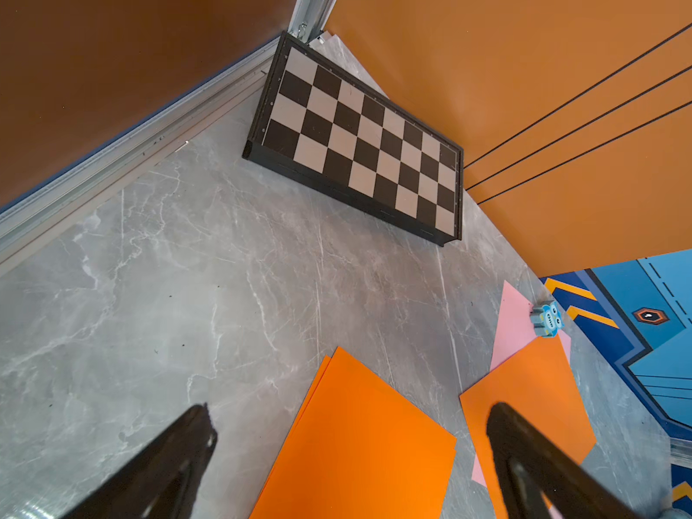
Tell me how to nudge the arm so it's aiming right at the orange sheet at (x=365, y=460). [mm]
right: 15; down: 249

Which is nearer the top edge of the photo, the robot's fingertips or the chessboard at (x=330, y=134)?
the chessboard at (x=330, y=134)

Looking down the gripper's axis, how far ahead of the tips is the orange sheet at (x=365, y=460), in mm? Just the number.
130

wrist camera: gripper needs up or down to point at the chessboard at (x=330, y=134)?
up

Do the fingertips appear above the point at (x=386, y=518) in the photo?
yes

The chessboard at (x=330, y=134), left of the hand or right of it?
left

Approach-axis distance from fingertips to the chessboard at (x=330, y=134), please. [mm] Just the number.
318

